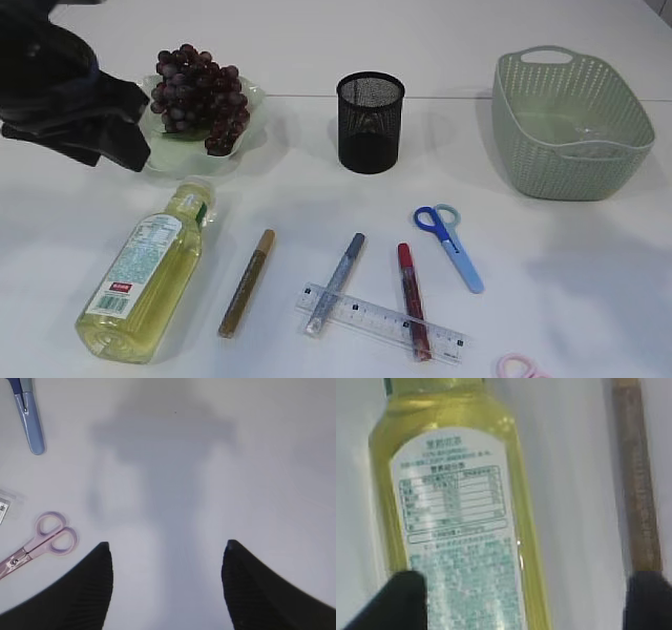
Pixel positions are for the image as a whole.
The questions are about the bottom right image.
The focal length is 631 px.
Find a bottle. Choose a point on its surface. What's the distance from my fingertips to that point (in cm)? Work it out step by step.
Where the fingertips would meet: pixel (527, 613), depth: about 12.0 cm
Bottle: pixel (455, 533), depth: about 23.0 cm
Forward = object depth - fingertip depth = 23.0 - 12.0 = 11.0 cm
Right of the fingertips: about -2.4 cm
Down from the fingertips: about -0.1 cm
Distance = sqrt(forward^2 + right^2 + down^2) = sqrt(11.0^2 + (-2.4)^2 + (-0.1)^2) = 11.3 cm
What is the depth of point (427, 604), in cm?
23.0
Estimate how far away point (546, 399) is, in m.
0.299
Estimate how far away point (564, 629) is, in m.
0.297
